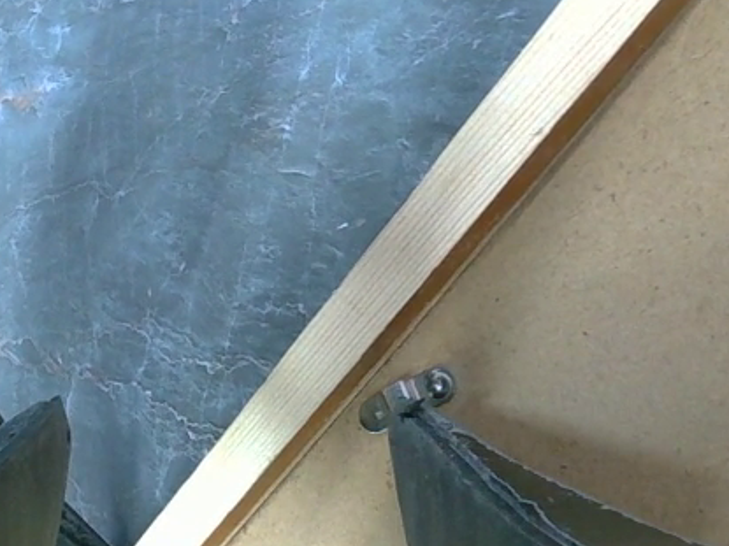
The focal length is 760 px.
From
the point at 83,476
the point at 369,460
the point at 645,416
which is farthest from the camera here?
the point at 83,476

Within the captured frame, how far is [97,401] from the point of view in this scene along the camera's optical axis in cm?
23.1

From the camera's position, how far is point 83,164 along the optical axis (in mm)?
256

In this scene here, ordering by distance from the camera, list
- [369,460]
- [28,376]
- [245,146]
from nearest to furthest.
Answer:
[369,460]
[245,146]
[28,376]

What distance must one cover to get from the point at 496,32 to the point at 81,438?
169 millimetres

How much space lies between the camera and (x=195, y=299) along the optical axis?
0.697 ft

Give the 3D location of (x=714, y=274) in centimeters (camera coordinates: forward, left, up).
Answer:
(13.0, -5.4, -0.1)

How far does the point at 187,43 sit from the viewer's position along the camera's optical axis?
0.760 feet

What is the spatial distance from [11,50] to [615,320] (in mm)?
265

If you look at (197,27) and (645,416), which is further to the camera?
(197,27)

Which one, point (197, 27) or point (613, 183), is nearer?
point (613, 183)

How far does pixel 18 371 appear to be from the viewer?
0.261 meters

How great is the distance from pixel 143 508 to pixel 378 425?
93mm

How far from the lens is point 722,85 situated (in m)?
0.134

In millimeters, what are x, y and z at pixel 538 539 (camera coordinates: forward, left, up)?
(83, -18, -28)

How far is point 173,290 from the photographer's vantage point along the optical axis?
21.8 centimetres

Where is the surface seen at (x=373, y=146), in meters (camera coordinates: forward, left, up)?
(0.185, -0.001, 0.030)

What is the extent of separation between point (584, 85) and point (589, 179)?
1.6 centimetres

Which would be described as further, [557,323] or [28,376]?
[28,376]

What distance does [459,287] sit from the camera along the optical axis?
15.5 cm

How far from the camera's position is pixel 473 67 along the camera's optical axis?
173 mm

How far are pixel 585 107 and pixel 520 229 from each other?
23mm

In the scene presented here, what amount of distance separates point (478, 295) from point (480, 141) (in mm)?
29
